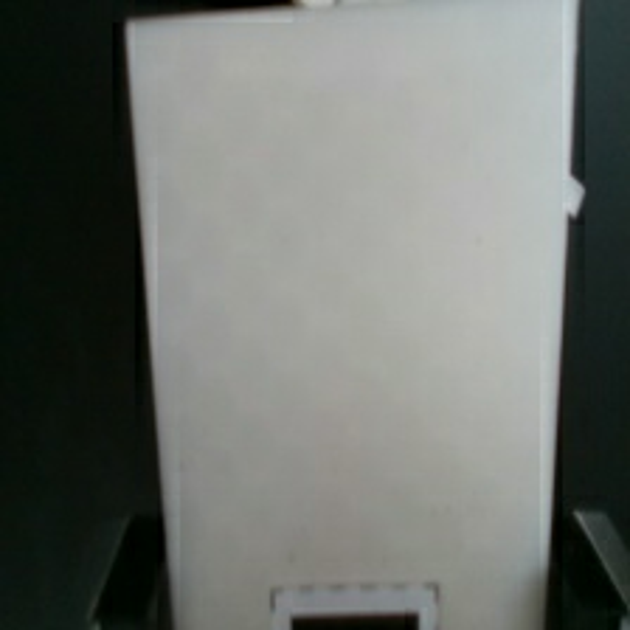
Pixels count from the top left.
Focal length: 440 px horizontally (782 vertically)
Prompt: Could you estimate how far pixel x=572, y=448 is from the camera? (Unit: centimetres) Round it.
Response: 26 cm

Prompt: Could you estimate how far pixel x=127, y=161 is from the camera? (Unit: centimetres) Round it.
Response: 22 cm

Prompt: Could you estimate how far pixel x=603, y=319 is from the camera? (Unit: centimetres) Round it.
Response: 24 cm

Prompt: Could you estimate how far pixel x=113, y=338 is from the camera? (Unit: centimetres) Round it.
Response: 24 cm

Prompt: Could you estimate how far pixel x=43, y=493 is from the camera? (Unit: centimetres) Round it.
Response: 25 cm

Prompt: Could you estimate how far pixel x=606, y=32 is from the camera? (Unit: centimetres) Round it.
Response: 22 cm

